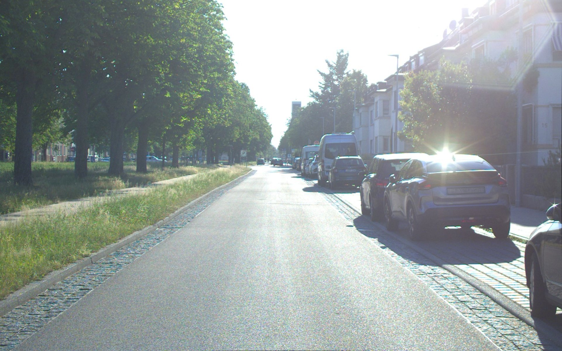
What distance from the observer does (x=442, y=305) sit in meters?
10.4

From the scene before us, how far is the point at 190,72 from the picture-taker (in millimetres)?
49723

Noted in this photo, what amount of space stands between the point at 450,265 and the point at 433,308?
4016 mm

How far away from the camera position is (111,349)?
8058 mm

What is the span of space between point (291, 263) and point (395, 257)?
2.10 meters

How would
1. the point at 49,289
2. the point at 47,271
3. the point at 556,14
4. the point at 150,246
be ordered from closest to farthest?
1. the point at 49,289
2. the point at 47,271
3. the point at 150,246
4. the point at 556,14

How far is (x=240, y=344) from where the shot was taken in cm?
809

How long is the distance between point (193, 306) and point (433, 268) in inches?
189

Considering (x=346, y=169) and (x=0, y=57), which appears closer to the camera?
(x=0, y=57)

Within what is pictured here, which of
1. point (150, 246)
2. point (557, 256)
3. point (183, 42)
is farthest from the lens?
point (183, 42)

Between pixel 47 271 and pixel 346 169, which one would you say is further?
pixel 346 169

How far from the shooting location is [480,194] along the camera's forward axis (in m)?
17.4

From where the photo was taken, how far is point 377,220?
24.5 m

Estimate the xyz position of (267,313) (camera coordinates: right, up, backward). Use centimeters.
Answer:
(-11, -136, -966)

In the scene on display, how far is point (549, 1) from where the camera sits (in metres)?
36.9

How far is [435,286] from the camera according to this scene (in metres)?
11.9

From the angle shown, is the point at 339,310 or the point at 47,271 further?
the point at 47,271

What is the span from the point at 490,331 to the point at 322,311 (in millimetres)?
1651

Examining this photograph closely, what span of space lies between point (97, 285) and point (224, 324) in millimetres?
3375

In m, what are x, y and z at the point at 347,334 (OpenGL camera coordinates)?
(0.58, -1.39, -8.62)

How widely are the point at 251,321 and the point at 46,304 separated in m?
2.56

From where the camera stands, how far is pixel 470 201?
57.5 feet

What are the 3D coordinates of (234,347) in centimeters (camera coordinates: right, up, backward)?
(-36, -139, -797)
